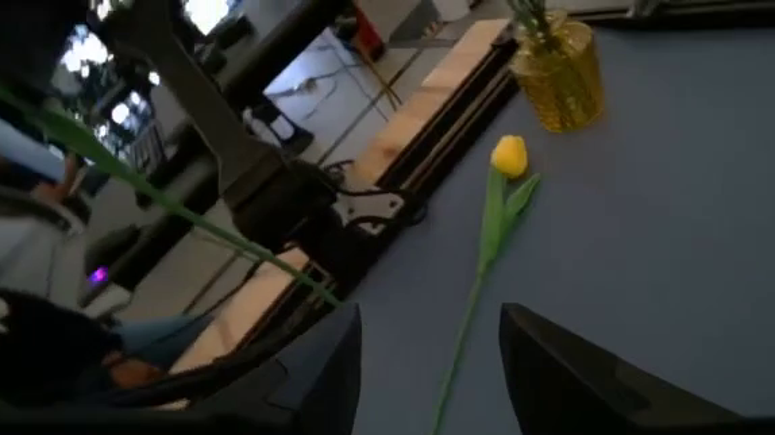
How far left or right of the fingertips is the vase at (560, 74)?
Right 13.7 centimetres
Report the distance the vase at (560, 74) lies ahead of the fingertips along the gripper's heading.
Approx. 31.7 centimetres
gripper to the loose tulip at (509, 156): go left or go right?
Right
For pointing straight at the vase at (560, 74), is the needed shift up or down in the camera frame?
Up
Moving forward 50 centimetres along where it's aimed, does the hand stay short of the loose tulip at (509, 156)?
No
